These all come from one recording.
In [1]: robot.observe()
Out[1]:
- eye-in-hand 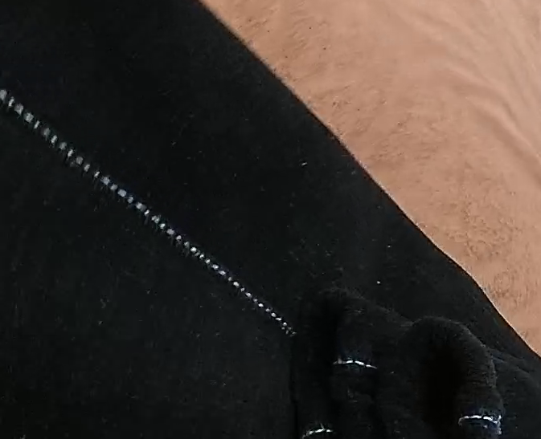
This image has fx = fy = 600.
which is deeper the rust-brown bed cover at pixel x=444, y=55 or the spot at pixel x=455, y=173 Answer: The rust-brown bed cover at pixel x=444, y=55
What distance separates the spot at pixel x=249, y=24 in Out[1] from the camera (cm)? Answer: ~20.4 centimeters
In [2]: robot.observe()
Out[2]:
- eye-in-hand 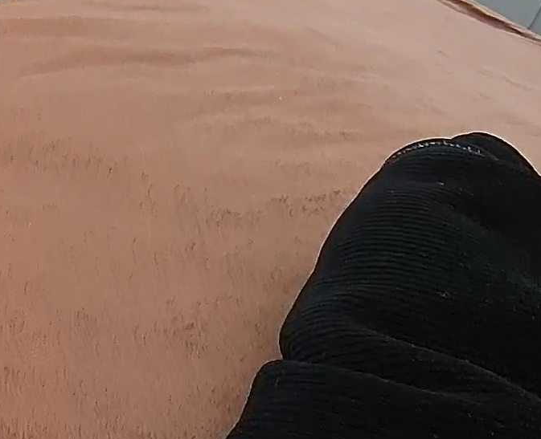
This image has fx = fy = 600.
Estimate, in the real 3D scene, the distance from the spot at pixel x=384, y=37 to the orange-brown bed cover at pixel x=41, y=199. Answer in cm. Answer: ~54.2 centimeters
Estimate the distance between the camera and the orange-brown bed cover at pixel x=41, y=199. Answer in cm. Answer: ~25.5 centimeters
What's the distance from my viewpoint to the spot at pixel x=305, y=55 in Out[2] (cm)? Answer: ~53.0 centimeters
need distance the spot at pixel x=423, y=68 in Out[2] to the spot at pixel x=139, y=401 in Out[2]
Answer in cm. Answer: ~54.5 centimeters
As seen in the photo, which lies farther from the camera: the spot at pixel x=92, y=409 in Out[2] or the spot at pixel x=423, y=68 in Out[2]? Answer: The spot at pixel x=423, y=68 in Out[2]
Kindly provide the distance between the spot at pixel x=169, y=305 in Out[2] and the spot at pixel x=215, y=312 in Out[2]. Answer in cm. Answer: ~1.8 centimeters
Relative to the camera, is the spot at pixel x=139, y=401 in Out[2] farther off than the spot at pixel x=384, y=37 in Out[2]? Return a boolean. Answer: False
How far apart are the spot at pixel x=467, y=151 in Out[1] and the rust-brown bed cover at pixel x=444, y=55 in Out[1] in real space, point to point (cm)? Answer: ~6.7 centimeters
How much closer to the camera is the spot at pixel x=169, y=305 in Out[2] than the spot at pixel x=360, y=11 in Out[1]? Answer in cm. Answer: 4.9 centimeters
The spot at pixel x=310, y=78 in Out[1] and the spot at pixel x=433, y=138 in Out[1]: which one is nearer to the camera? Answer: The spot at pixel x=310, y=78 in Out[1]
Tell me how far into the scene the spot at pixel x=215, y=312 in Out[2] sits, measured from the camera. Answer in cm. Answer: ~22.9 centimeters
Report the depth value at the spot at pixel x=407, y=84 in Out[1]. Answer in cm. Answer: ~28.1 centimeters
